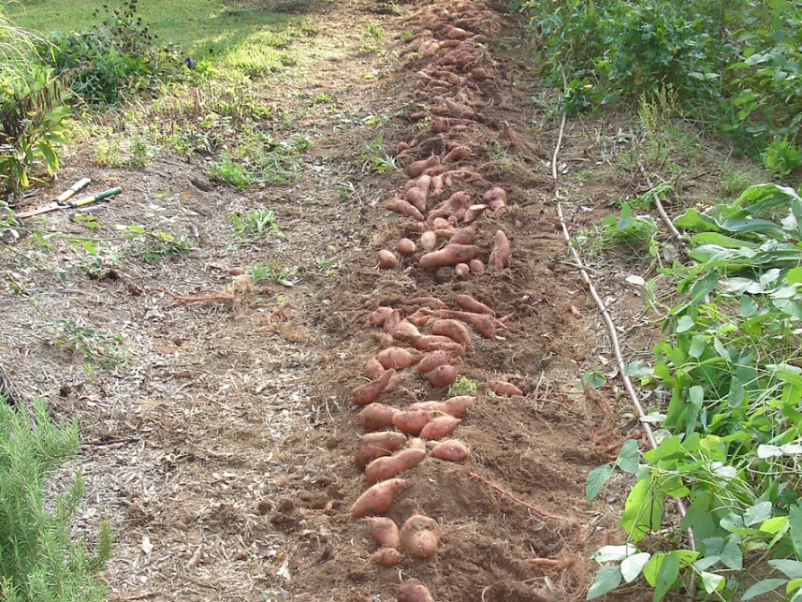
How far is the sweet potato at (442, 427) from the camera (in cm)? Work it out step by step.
Opposite edges: (419, 437), (461, 420)
True span ≈ 14.6 cm
Apparent span = sqrt((461 - 419)^2 + (437 - 420)^2) = 45 px
Focal length ≈ 1040 px
Depth = focal length * true span / apparent span = 1040 * 14.6 / 45 = 337.4 cm
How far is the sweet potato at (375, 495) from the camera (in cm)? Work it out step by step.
Opposite edges: (358, 518), (399, 478)
True span ≈ 17.2 cm
Apparent span = sqrt((399 - 358)^2 + (518 - 478)^2) = 57 px
Depth = focal length * true span / apparent span = 1040 * 17.2 / 57 = 313.8 cm
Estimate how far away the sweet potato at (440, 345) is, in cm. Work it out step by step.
Opposite edges: (415, 341), (465, 350)
True span ≈ 19.5 cm
Apparent span = sqrt((465 - 415)^2 + (350 - 341)^2) = 51 px
Depth = focal length * true span / apparent span = 1040 * 19.5 / 51 = 397.6 cm
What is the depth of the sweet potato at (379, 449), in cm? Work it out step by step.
Opposite edges: (355, 464), (406, 437)
True span ≈ 18.6 cm
Apparent span = sqrt((406 - 355)^2 + (464 - 437)^2) = 58 px
Depth = focal length * true span / apparent span = 1040 * 18.6 / 58 = 333.5 cm
